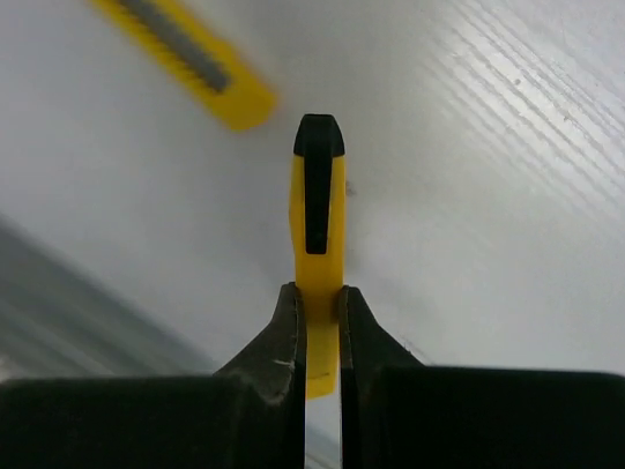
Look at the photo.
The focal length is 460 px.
Between the point at (404, 120) and the point at (42, 461), the one closer to the camera is the point at (42, 461).
Along the camera's viewing axis, the point at (309, 228) is 12.6cm out.
The point at (0, 8) is at a depth of 17.0cm.
The point at (0, 8) lies at a distance from the point at (397, 180) of about 16.2cm.
The distance from the camera to the point at (278, 175) comes out to 17.9cm.
The actual distance between the point at (309, 228) and the point at (42, 461) is close to 9.7cm.
Between the point at (397, 180) and the point at (192, 364), the one closer to the camera is the point at (397, 180).
